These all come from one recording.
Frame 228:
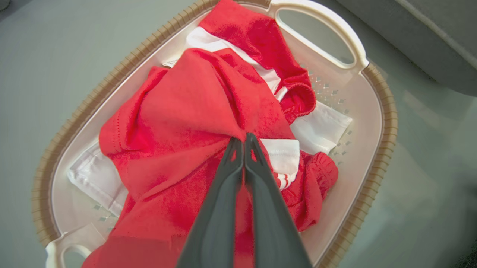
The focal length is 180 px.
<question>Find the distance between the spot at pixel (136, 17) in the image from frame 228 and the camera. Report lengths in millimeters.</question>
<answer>Approximately 351 millimetres.</answer>
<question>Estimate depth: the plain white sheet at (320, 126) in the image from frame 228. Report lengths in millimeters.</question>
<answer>Approximately 240 millimetres.</answer>
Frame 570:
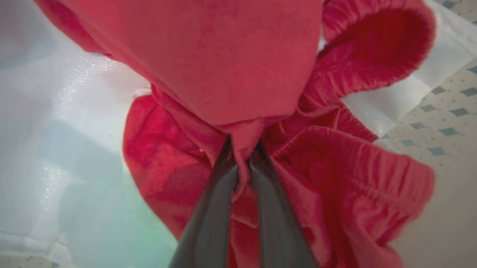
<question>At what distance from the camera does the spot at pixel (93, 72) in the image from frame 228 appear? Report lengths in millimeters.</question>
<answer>Close to 321 millimetres.</answer>
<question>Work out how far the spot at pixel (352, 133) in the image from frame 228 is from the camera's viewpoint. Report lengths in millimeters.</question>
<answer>Around 211 millimetres.</answer>
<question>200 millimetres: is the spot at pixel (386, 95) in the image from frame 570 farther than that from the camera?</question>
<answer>no</answer>
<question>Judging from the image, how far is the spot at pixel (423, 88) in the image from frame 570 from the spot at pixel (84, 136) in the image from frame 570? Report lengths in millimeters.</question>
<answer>My estimate is 216 millimetres.</answer>
